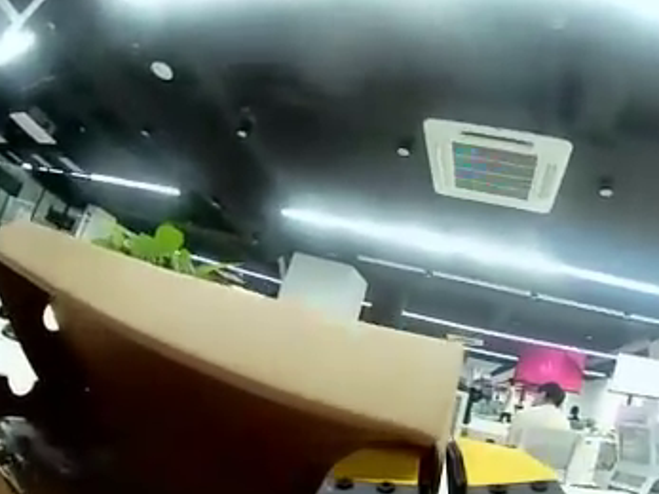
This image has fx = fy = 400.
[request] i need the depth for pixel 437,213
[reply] Its depth is about 361.9cm.
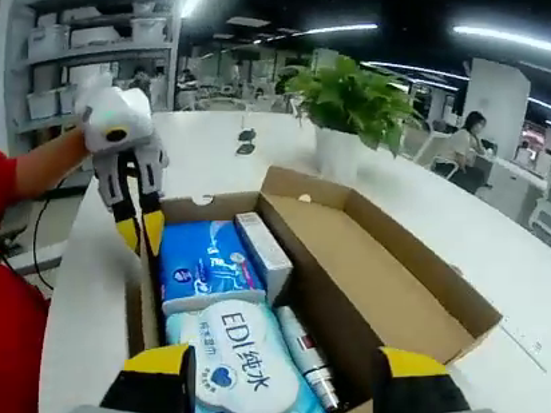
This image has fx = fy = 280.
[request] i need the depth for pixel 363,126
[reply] Its depth is about 65.7cm.
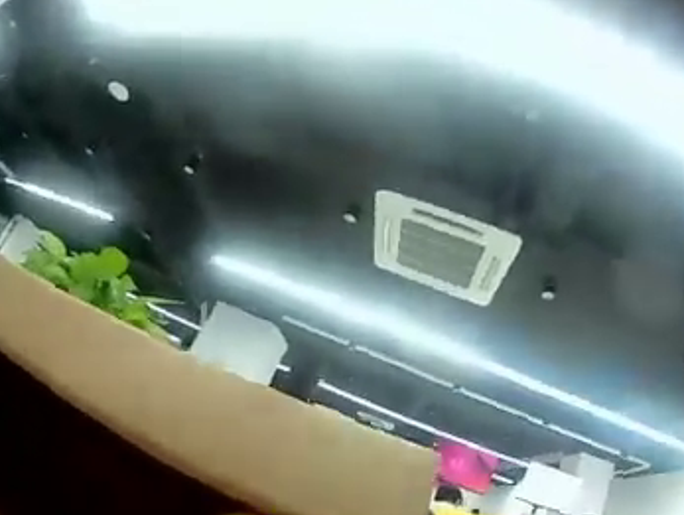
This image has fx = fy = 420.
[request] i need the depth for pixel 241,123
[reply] Its depth is about 275.4cm.
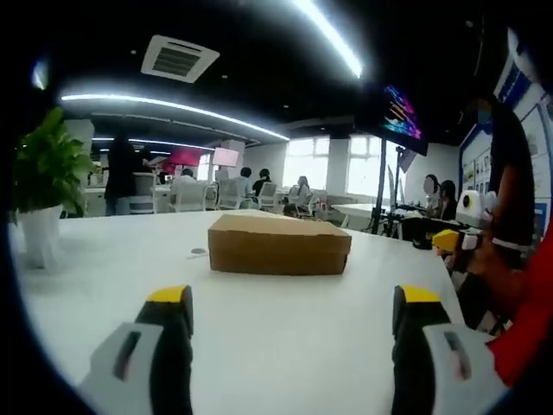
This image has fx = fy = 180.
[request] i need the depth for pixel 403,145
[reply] Its depth is about 88.4cm.
